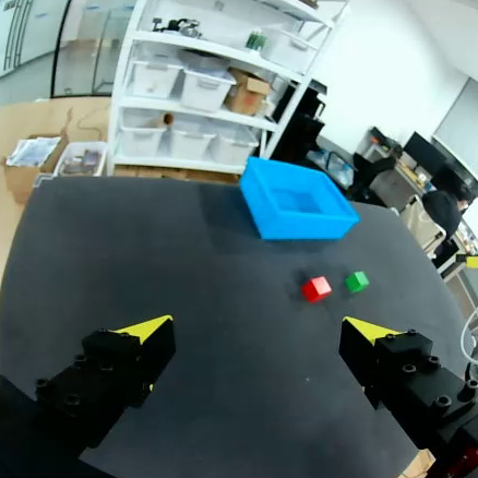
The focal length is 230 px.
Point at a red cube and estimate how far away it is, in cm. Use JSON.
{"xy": [315, 287], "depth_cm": 34.6}
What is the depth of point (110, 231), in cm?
28.5
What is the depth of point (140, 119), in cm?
121.6
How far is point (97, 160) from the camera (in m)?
1.148
